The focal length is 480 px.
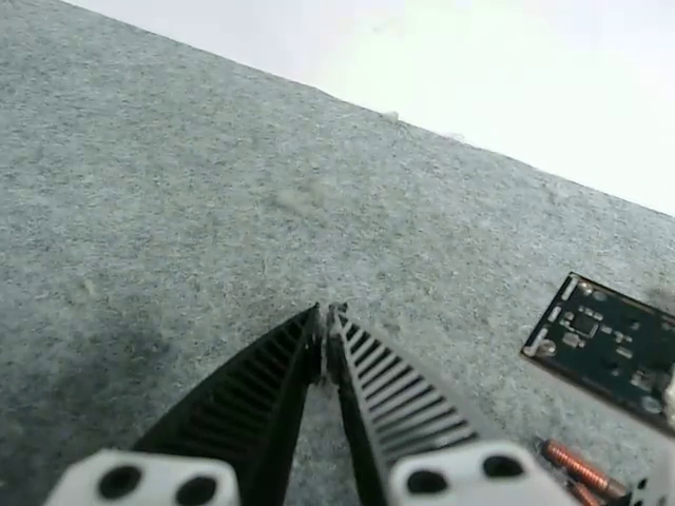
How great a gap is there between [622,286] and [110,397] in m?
0.337

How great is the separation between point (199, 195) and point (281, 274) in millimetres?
81

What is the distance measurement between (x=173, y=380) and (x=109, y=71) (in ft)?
0.963

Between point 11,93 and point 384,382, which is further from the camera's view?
point 11,93

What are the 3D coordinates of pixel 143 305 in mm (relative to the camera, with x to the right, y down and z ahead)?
(-95, 26, 235)

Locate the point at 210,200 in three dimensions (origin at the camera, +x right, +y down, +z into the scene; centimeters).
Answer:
(-8.0, -3.3, 30.2)

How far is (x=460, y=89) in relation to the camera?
42.0 cm

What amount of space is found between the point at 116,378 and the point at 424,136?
0.331 m

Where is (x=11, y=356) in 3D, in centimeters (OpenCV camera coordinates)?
(-13.8, 4.4, 20.1)

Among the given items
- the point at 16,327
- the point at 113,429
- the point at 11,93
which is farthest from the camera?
the point at 11,93

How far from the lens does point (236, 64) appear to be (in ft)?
1.472

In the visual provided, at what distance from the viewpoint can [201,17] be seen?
0.437 meters

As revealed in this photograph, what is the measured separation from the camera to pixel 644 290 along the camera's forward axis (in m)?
0.348

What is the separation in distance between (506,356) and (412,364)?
18.2cm

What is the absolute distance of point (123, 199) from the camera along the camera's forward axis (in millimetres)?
285

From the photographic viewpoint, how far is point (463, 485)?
0.228 ft

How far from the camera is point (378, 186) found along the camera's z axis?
1.181 feet

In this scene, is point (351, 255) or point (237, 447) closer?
point (237, 447)

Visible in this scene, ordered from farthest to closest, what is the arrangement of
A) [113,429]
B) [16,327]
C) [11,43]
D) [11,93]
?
[11,43]
[11,93]
[16,327]
[113,429]

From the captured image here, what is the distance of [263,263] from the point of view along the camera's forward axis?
274mm

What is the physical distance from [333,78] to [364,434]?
1.320ft

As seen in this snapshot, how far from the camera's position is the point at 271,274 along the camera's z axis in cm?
26.9

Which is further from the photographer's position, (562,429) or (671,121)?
(671,121)
